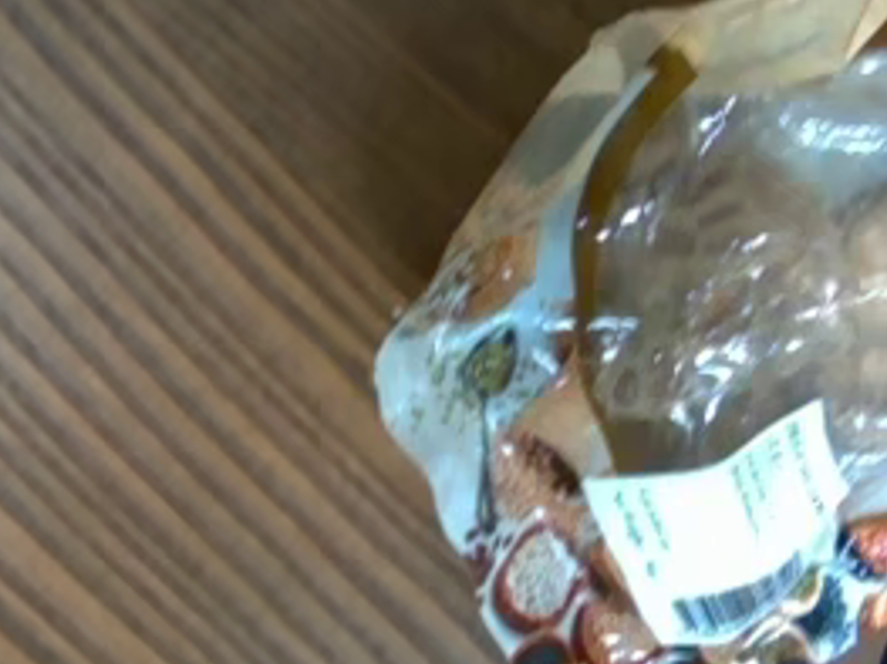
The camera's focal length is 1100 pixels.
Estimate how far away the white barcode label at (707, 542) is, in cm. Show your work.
True span ≈ 3.8 cm
Edge pixels: (625, 571), (844, 495)
Apparent span = √((844 - 625)² + (571 - 495)²) = 232 px
Depth = focal length × true span / apparent span = 1100 × 3.8 / 232 = 18.0 cm
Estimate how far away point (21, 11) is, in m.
0.18
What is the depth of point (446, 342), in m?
0.16
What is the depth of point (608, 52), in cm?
15.5
